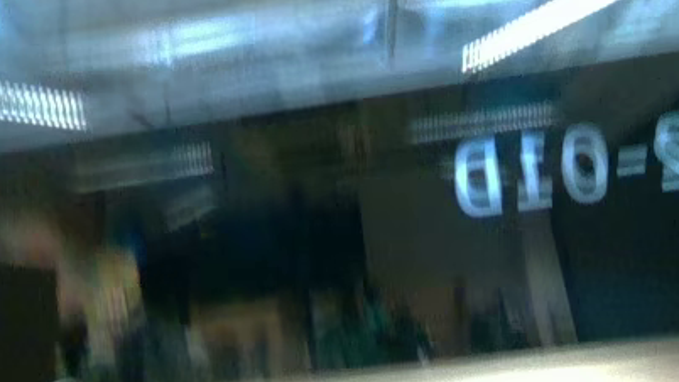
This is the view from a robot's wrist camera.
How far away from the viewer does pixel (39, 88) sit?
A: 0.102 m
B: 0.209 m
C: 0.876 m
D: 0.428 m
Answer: C
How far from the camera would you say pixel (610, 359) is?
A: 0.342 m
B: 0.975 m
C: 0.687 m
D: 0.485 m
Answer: C
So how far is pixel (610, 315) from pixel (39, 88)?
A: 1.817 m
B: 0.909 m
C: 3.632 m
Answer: B
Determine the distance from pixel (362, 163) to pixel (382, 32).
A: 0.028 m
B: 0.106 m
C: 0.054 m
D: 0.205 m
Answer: D
